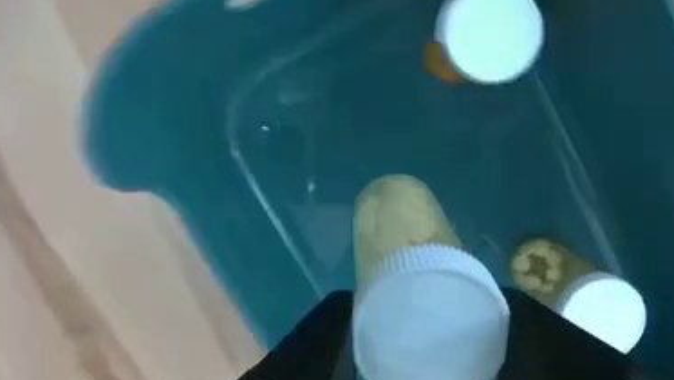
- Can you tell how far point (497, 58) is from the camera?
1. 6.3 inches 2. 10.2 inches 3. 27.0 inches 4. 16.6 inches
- 1
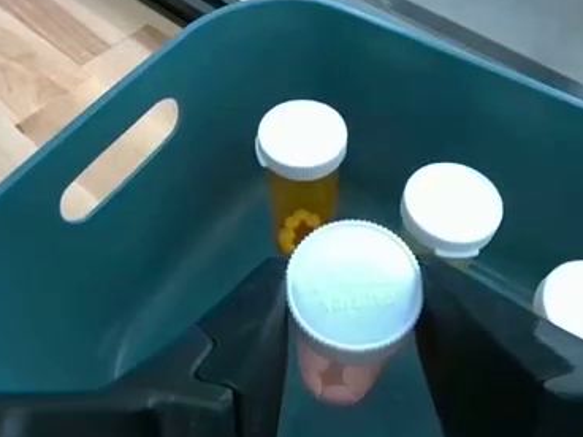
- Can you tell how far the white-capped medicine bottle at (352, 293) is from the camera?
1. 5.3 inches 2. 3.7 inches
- 2
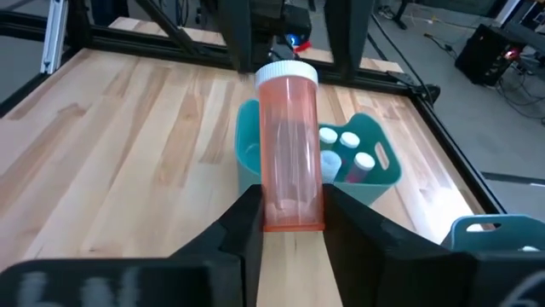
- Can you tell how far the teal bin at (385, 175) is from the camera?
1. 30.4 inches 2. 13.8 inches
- 2
